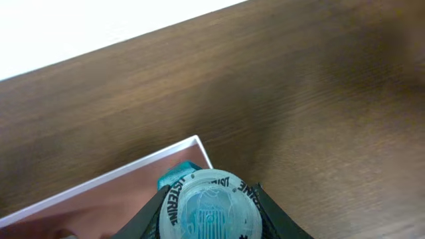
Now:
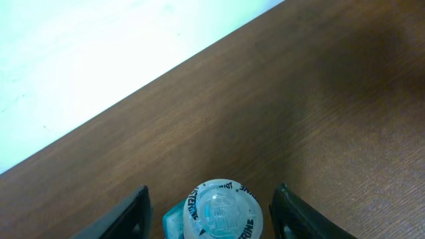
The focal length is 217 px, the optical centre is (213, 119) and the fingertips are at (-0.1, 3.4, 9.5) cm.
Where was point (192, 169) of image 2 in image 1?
[184, 115]
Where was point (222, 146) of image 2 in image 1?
[215, 101]
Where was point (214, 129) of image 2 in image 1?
[212, 84]
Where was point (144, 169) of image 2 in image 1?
[140, 106]
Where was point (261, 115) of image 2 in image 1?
[259, 81]
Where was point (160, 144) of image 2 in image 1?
[159, 87]
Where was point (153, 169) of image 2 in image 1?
[148, 107]
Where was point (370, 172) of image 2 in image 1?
[336, 150]
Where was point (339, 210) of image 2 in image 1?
[301, 175]
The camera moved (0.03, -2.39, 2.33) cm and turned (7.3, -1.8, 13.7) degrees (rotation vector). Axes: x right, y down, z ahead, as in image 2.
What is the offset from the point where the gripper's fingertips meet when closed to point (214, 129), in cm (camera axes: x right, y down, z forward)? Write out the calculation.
In image 1: (212, 84)
Lens distortion: small
Without the rotation = (212, 84) rotated by (-7.3, 1.8, -13.7) degrees = (214, 112)
Parallax in y = 112 - 129 = -17 px
Pixels from centre = 112 - 119 = -7 px
Depth = (focal length · move down - pixels from centre · move ahead) / parallax = (217 · (-2.39) - (-7) · 2.33) / (-17) = (-518.63 - (-16.31)) / (-17) = -502.32 / (-17) = 29.5 cm
Right of the camera = (x - centre x) · depth / focal length = (214 - 213) · 29.5 / 217 = 0.1 cm
Down from the camera = (y - centre y) · depth / focal length = (129 - 119) · 29.5 / 217 = 1.4 cm
Offset = (right, down, depth) - fingertips = (0.1, 1.4, 29.5) - (-0.1, 3.4, 9.5) = (0.2, -2.0, 20.0) cm
If I closed now, would that point be between the fingertips? no
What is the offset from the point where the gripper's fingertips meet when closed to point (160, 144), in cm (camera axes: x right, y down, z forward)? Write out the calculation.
In image 1: (159, 87)
Lens distortion: small
Without the rotation = (159, 87) rotated by (-7.3, 1.8, -13.7) degrees = (164, 127)
Parallax in y = 127 - 144 = -17 px
Pixels from centre = 127 - 119 = 8 px
Depth = (focal length · move down - pixels from centre · move ahead) / parallax = (217 · (-2.39) - 8 · 2.33) / (-17) = (-518.63 - 18.64) / (-17) = -537.27 / (-17) = 31.6 cm
Right of the camera = (x - centre x) · depth / focal length = (160 - 213) · 31.6 / 217 = -7.7 cm
Down from the camera = (y - centre y) · depth / focal length = (144 - 119) · 31.6 / 217 = 3.6 cm
Offset = (right, down, depth) - fingertips = (-7.7, 3.6, 31.6) - (-0.1, 3.4, 9.5) = (-7.6, 0.2, 22.1) cm
If I closed now, would that point be between the fingertips? no
